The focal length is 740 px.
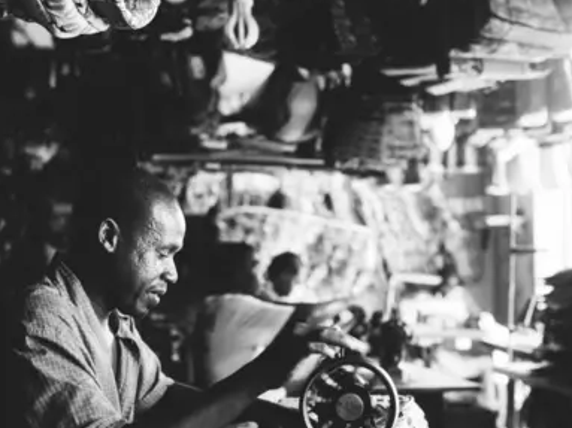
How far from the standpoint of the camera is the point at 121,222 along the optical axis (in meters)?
2.32

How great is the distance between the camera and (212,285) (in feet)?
23.4

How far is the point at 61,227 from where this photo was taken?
633 cm

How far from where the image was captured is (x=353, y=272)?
7438mm

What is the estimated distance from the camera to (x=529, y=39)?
422cm

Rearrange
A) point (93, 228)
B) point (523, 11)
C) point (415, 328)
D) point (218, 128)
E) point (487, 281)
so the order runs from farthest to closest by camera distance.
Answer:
1. point (487, 281)
2. point (415, 328)
3. point (218, 128)
4. point (523, 11)
5. point (93, 228)

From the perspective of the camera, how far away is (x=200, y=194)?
7.02 metres

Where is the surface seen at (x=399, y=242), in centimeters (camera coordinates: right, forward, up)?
(132, 869, -33)

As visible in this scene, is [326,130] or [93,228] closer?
[93,228]

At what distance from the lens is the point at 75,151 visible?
6.39m

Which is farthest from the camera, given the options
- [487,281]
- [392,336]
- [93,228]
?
[487,281]

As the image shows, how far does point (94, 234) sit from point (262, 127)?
13.4 ft

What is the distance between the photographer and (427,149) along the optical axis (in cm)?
713

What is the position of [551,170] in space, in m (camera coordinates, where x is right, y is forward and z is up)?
(2.58, 7.33, 0.42)

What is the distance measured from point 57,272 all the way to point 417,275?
7093 millimetres

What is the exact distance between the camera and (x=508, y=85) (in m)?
6.45

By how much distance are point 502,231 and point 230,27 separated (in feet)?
25.3

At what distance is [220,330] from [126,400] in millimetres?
2739

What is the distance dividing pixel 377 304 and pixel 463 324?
1788 mm

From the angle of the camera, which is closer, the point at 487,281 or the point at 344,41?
the point at 344,41

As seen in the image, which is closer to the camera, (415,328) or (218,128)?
(218,128)

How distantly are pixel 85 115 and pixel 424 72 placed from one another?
2968mm

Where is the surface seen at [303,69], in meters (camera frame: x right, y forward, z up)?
(0.14, 5.74, 1.11)
